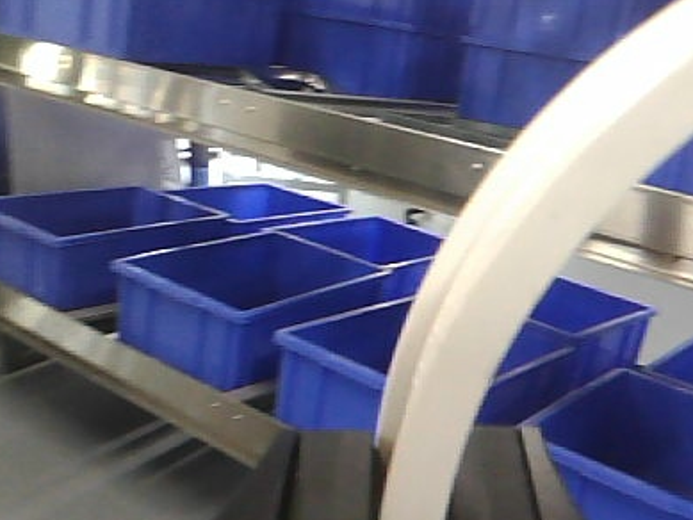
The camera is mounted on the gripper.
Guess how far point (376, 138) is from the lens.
1171 mm

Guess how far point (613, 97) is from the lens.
86 mm

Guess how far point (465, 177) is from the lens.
1104 mm

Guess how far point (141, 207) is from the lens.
2208 mm

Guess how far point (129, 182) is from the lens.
2344 mm

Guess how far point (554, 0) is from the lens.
1492 mm

